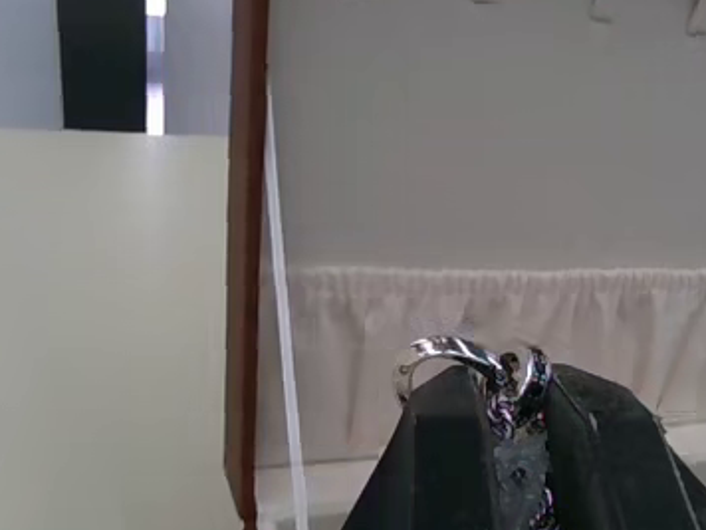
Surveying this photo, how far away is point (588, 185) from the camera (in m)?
0.236

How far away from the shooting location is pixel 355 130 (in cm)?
21.1

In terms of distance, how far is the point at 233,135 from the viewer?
20.0cm

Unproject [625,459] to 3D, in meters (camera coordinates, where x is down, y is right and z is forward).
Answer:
(0.018, 0.025, 0.069)

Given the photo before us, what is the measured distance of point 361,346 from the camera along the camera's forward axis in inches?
9.06

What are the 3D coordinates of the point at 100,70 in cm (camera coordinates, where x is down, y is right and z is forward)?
(-19.4, -25.1, 83.2)

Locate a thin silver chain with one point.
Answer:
(506, 417)

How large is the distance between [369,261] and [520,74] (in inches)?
2.63

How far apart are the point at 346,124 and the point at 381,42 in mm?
23

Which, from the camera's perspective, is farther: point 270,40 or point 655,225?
point 655,225

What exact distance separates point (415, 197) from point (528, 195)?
0.036 meters

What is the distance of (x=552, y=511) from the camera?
8.0 cm

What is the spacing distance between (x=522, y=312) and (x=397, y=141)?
0.069m

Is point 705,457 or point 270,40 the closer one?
point 270,40

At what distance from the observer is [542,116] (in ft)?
0.737

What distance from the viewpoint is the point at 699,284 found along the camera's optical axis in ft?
0.852

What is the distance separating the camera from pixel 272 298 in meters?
0.212
